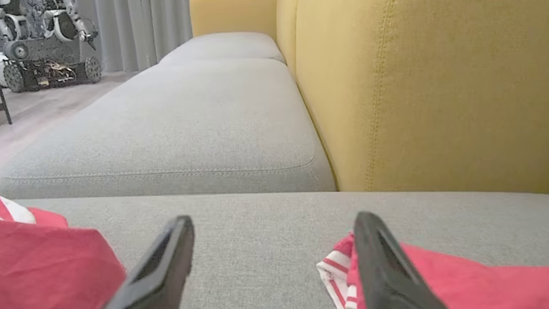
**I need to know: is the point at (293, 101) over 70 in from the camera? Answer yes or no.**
No.

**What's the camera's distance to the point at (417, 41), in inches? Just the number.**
19.8

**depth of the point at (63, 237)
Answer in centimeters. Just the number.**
22.1

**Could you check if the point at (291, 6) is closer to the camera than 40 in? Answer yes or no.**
No.

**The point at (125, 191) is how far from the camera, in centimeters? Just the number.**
60.2

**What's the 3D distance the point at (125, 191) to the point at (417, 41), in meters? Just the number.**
0.454

